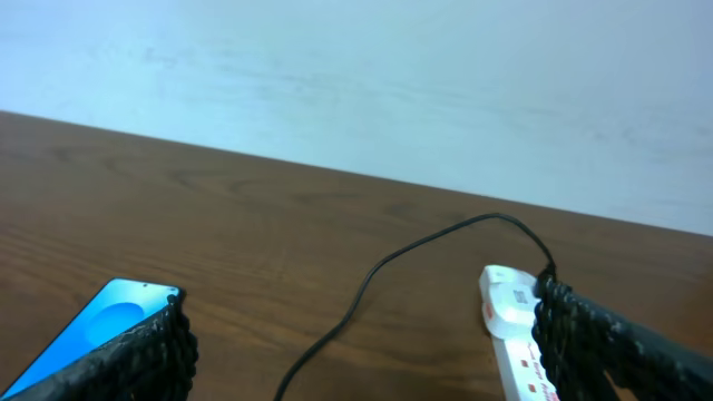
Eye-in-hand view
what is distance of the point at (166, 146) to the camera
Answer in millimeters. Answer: It's roughly 615mm from the lens.
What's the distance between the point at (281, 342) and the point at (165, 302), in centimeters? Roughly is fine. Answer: Just about 12cm.
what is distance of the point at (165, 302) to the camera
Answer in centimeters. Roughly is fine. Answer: Depth: 34cm.
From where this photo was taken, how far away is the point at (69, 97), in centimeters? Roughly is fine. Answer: Its depth is about 63cm.
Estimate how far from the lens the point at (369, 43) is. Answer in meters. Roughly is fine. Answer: Close to 0.51m.
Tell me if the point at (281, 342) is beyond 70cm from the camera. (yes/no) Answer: no
